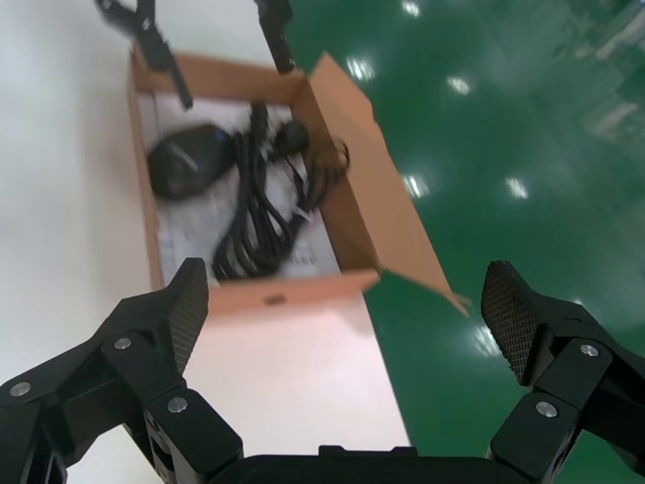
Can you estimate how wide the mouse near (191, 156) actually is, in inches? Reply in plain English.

Around 2.1 inches across.

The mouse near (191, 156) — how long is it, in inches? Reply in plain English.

Approximately 3.0 inches.

